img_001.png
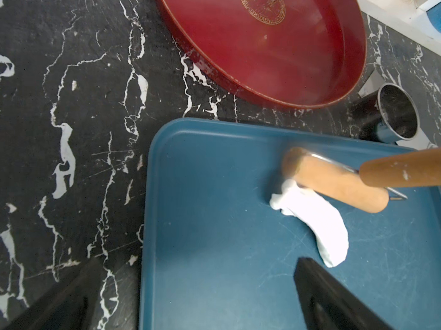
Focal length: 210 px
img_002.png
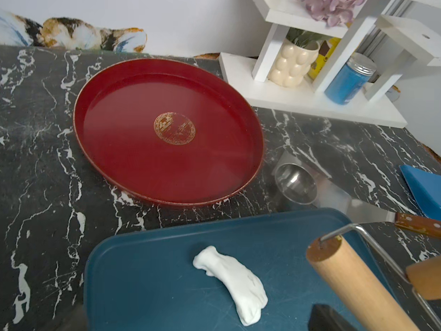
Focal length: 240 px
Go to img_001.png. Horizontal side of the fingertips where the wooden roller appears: right
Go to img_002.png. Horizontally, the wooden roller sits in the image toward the right.
